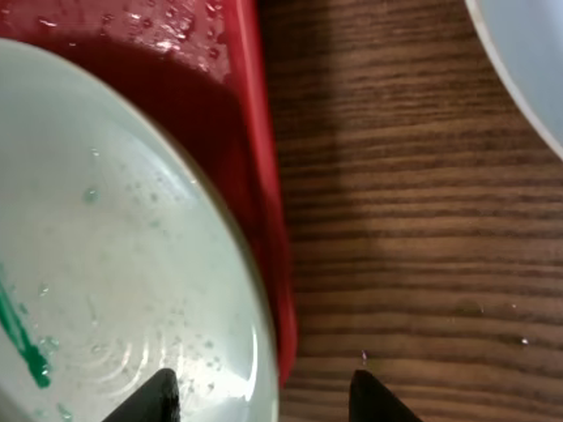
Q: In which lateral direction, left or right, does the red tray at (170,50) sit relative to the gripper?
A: left
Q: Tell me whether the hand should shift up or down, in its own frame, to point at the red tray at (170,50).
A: up
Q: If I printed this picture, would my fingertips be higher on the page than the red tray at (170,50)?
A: no
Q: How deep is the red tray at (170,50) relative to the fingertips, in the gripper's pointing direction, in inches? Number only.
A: 2.2
